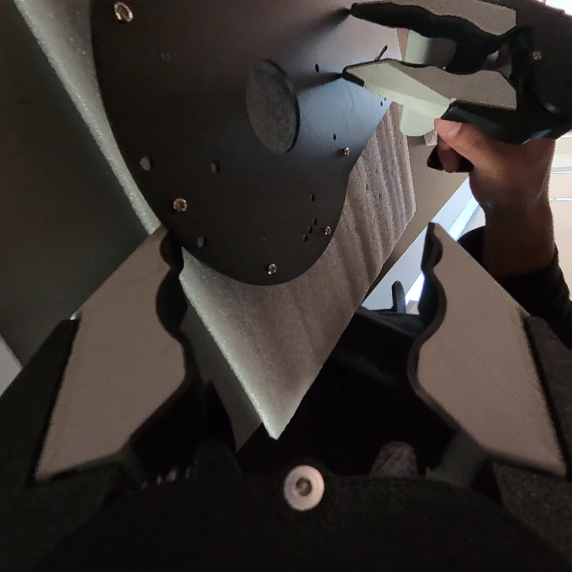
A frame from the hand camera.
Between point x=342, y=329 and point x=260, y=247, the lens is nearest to point x=260, y=247.
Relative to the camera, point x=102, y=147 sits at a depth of 12.6 cm.
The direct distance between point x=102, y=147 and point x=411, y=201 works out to 31.7 cm.
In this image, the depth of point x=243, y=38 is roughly 14.6 cm.
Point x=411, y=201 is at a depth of 37.0 cm.
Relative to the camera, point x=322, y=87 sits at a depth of 19.8 cm.
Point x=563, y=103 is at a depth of 19.1 cm.
